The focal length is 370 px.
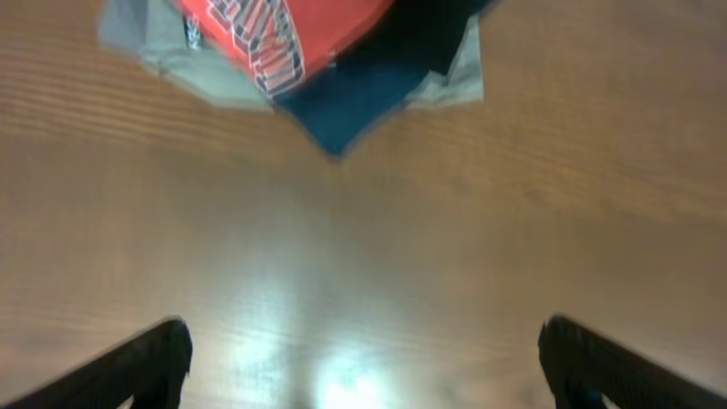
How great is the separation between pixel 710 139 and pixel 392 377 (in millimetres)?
456

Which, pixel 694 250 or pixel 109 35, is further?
pixel 694 250

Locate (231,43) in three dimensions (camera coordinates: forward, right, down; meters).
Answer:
(0.243, -0.090, -0.107)

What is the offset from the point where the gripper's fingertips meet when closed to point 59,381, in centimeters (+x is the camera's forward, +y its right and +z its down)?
(-3.4, -5.1, -0.4)

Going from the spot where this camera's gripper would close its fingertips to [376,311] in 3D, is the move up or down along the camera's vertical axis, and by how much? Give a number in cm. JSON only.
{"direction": "down", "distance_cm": 7.9}

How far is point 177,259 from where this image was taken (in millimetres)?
362

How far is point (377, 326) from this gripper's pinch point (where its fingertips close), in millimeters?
311

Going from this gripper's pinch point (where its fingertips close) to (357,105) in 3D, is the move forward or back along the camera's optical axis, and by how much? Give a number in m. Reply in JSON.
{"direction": "forward", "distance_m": 0.220}

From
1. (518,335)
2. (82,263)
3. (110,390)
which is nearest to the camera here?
(110,390)

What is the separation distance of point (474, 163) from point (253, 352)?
303 millimetres

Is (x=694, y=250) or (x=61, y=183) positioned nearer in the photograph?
(x=61, y=183)

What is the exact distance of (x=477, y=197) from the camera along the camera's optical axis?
39.4 cm

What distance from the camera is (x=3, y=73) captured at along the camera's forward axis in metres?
0.332

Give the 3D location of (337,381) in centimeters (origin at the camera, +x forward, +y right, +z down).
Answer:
(39.1, -3.0, 18.7)

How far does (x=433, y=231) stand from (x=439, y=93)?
5.49 inches

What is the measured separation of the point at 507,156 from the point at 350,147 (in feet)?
0.573

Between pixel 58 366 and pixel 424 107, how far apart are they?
0.442 metres

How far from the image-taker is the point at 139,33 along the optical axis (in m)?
0.314

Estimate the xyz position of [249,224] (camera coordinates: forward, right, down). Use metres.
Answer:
(0.368, -0.117, 0.019)

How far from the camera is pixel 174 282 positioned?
0.363 m

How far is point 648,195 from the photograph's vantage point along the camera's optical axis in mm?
420

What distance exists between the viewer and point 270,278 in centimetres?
37.4

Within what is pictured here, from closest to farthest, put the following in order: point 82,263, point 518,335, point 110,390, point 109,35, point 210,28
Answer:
point 110,390 → point 210,28 → point 109,35 → point 82,263 → point 518,335

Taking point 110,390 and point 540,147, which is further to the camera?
point 540,147

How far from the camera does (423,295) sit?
1.296 feet

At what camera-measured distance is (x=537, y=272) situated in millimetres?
409

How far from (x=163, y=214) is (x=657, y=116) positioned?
54.2cm
